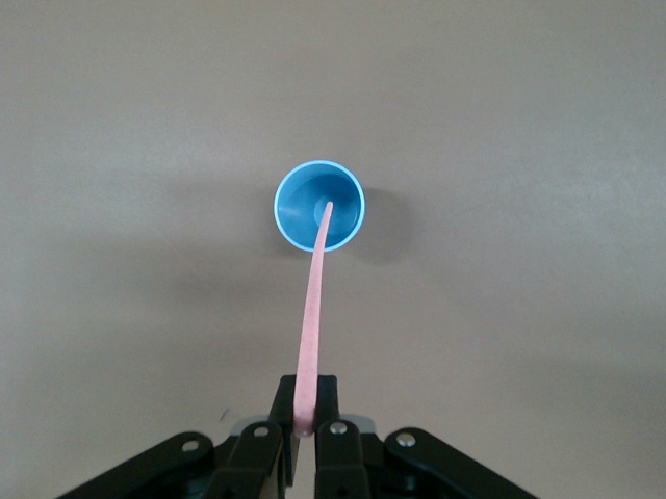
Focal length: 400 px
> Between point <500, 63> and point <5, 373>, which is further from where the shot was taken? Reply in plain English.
Point <5, 373>, it's more distant.
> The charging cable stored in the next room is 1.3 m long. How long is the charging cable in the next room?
1.3 m
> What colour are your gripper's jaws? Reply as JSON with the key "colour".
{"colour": "black"}
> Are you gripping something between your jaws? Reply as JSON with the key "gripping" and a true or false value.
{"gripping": true}
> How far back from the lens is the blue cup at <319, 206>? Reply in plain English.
42.0 cm, roughly.
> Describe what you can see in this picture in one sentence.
A black gripper holds a long, tapered pink object whose tip is over a round blue cup on a plain greyish surface.
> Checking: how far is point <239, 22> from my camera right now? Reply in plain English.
Maybe 44.0 cm.
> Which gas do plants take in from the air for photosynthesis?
Carbon dioxide
